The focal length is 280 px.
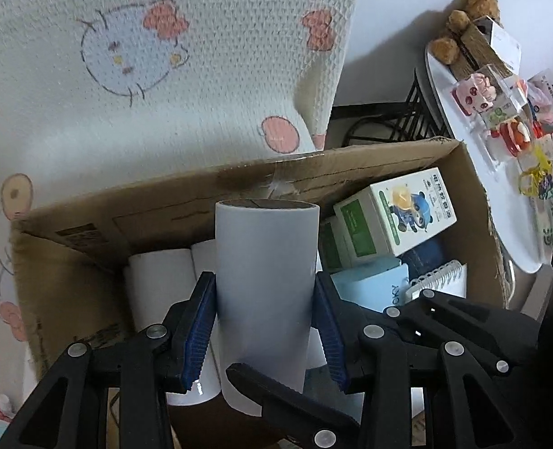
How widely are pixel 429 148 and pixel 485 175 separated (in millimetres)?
368

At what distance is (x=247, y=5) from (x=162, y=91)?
0.436 ft

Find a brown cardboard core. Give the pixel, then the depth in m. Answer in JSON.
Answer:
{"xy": [266, 268], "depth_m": 0.093}

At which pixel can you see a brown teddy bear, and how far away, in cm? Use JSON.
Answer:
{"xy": [468, 11], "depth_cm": 36.3}

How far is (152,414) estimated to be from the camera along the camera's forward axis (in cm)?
4.7

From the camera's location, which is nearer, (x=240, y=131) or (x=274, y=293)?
(x=274, y=293)

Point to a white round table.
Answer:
[508,200]

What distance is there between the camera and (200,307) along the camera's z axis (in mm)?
91

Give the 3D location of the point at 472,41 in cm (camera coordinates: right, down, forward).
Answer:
(41.4, -36.8, 37.0)

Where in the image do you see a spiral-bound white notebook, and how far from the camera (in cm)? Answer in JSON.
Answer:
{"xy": [446, 274], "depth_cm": 17.7}

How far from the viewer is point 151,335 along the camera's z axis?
73 mm

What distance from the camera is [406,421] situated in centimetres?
4.5

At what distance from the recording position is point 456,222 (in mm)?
191

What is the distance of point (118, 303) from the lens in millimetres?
165

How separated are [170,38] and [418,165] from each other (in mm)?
236

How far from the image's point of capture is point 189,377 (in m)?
0.070

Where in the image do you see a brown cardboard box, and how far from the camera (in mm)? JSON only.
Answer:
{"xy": [165, 201], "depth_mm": 106}

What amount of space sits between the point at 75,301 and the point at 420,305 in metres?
0.169

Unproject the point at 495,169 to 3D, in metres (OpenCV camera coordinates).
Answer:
(0.427, -0.099, 0.407)

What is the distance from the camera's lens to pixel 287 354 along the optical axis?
0.341ft

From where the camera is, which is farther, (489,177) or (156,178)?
(489,177)

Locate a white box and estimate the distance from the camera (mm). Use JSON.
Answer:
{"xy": [397, 219], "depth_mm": 159}

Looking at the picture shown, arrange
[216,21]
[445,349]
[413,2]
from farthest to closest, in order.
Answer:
[413,2] > [216,21] > [445,349]
